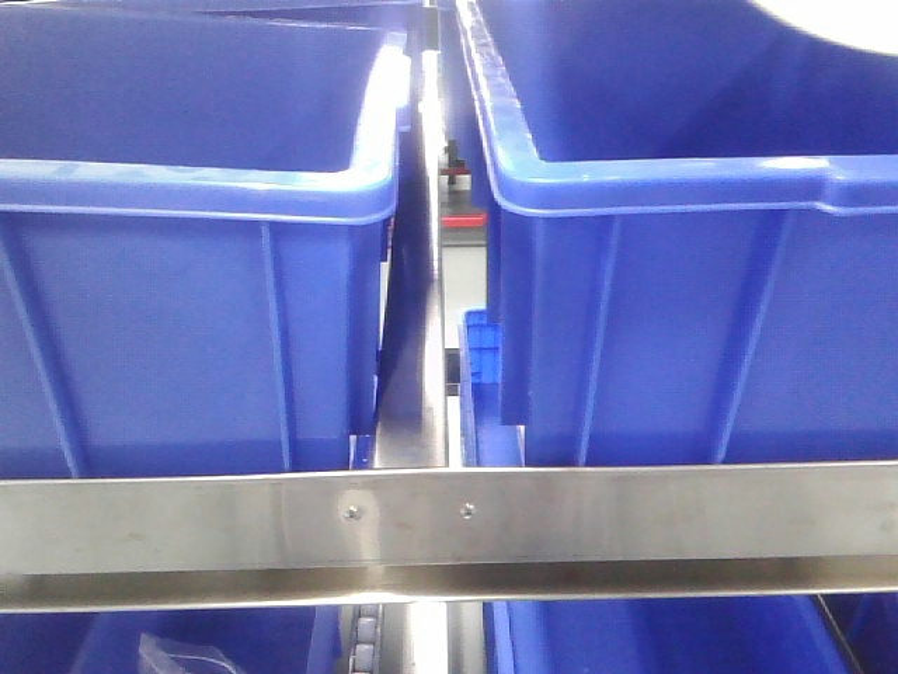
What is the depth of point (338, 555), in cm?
36.1
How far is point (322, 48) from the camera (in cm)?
54.6
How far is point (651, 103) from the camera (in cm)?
69.4
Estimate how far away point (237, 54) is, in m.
0.548
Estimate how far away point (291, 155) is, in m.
0.585
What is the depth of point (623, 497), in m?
0.341
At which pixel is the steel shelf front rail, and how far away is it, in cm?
(387, 538), 35.5 cm
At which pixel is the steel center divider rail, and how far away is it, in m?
(411, 430), 0.358 m
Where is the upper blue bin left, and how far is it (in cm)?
(198, 197), 25.1 cm
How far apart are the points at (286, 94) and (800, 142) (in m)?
0.484
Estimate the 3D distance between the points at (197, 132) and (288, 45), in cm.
10.6
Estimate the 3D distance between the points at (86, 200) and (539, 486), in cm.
23.0
